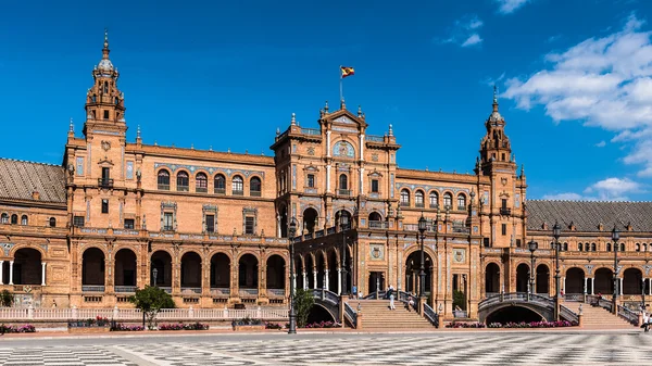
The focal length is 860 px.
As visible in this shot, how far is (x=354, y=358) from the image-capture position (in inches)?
1091

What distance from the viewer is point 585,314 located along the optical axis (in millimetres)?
66375

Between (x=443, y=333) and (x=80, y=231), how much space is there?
1566 inches

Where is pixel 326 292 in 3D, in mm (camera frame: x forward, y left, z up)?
(65438, -41, -8307)

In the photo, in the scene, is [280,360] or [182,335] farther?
[182,335]

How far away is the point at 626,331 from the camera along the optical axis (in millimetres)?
57125

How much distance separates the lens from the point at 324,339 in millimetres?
42656

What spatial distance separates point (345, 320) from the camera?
60156mm

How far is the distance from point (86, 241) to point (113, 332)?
105ft

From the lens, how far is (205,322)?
6012cm

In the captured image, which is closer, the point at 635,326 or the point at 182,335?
the point at 182,335

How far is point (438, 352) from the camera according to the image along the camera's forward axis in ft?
102

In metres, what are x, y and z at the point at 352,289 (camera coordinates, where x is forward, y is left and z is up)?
(71.38, -2.20, -8.79)

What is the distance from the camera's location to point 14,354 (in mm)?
29828

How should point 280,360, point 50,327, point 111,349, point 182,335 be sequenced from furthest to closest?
point 50,327
point 182,335
point 111,349
point 280,360

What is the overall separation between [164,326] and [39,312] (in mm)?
9551

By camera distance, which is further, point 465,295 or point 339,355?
point 465,295

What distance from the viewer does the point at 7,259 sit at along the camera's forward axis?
75062 mm

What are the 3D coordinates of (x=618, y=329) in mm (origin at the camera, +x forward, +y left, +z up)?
(60125, -20367, -10202)

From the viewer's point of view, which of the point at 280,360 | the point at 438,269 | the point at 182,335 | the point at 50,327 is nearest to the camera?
the point at 280,360

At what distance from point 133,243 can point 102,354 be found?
50.9 m

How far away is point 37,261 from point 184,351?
172 feet

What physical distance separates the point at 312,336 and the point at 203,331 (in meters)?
7.50
